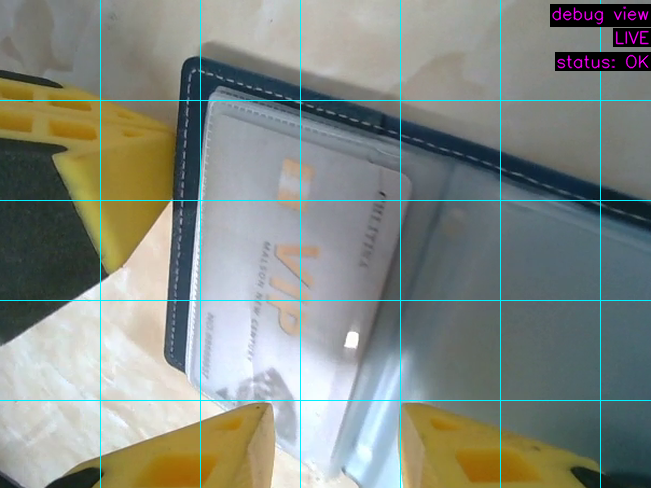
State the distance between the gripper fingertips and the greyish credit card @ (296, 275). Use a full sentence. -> The separation between the fingertips and the greyish credit card @ (296, 275) measures 0.036 m.
